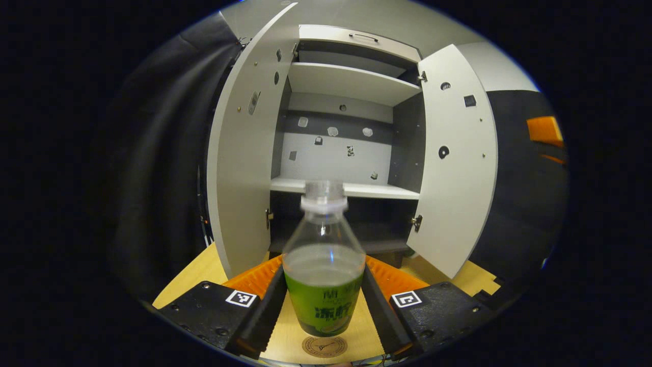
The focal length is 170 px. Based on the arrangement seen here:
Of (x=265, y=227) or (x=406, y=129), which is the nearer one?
(x=265, y=227)

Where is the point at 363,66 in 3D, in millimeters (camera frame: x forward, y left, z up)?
(531, -173, 618)

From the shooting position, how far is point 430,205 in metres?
0.395

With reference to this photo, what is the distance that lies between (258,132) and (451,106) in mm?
485

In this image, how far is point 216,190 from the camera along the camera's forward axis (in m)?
0.151

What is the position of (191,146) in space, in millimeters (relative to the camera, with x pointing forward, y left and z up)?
(518, 594, 198)

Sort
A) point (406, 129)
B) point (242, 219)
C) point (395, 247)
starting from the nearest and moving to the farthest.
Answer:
point (242, 219)
point (395, 247)
point (406, 129)

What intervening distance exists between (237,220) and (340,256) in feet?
0.573

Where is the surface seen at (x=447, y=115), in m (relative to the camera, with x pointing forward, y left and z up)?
(0.312, -0.338, 0.219)

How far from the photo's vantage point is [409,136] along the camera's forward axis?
53.7 centimetres

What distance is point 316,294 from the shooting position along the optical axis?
0.091 metres

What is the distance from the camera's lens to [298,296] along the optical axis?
9.9cm

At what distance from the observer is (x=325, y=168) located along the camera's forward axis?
2.212 feet

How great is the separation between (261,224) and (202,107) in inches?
27.64

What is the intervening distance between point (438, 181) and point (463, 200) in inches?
4.32

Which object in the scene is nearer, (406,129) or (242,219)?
(242,219)

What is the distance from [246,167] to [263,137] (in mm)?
99

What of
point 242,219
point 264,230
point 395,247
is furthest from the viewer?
point 395,247

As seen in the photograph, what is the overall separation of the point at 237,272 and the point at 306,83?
2.266 ft

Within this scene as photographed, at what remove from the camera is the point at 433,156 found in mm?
394

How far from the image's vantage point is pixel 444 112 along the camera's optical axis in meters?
0.323

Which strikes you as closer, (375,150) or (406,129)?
(406,129)

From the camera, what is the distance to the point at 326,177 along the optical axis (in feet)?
2.237
